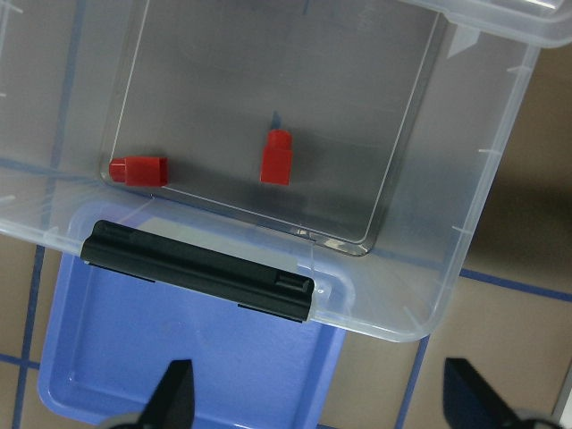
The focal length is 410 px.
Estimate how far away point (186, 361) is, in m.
0.144
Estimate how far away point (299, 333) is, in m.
0.506
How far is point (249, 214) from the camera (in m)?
0.482
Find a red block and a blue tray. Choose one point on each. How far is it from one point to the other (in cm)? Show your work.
Red block: pixel (130, 170), depth: about 44.2 cm
Blue tray: pixel (263, 366), depth: about 51.1 cm
Gap across the image: about 27.3 cm
Depth gap = 51.1 - 44.2 = 6.9 cm
Distance = sqrt(gap across the image^2 + depth gap^2) = sqrt(27.3^2 + 6.9^2) = 28.2 cm
